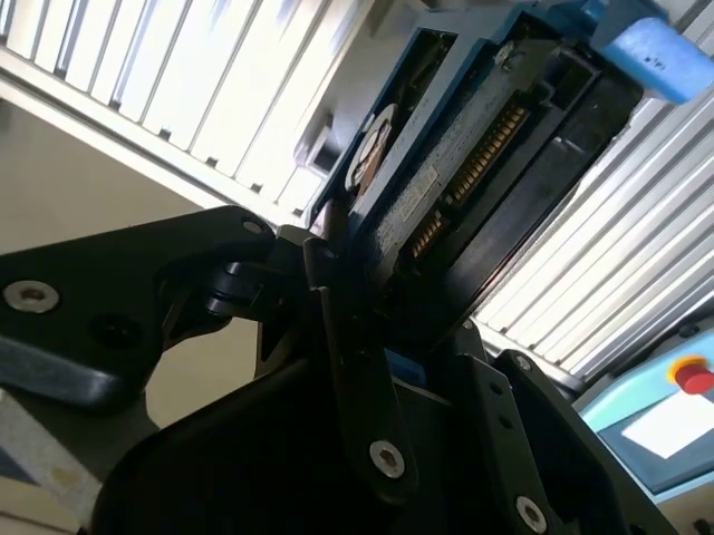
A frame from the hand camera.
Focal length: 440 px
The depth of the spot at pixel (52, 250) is 0.076 meters.
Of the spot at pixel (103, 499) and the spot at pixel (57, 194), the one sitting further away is the spot at pixel (57, 194).
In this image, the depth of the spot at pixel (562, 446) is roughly 0.097 meters.
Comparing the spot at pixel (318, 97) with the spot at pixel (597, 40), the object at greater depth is the spot at pixel (318, 97).
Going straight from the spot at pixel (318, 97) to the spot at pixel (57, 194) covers 1.267 meters.
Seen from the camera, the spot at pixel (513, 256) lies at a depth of 0.103 meters.
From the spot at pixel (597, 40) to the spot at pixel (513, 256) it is 0.047 meters.
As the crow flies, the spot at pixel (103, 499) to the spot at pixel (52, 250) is 0.044 meters.
